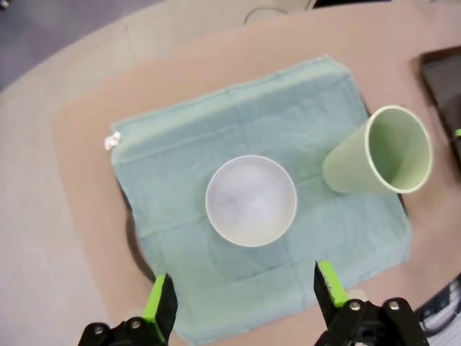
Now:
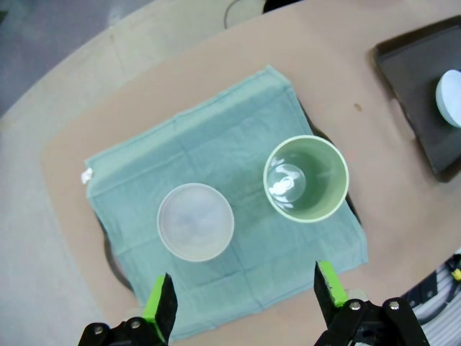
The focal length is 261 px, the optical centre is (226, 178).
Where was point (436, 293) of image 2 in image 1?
[448, 302]
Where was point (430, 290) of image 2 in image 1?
[443, 300]
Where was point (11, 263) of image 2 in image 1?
out of view
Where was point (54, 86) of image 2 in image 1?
[62, 70]
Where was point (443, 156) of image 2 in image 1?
out of view
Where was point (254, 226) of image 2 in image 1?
[308, 217]
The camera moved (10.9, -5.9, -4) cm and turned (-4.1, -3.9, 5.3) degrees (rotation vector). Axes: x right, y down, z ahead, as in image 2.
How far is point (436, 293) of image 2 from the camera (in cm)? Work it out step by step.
Match in image 1: (448, 302)
Lens distortion: too large to triangulate
Depth by eye ≈ 48.3 cm
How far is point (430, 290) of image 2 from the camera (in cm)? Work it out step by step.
Match in image 1: (443, 300)
Lens distortion: too large to triangulate
Depth by eye ≈ 48.0 cm
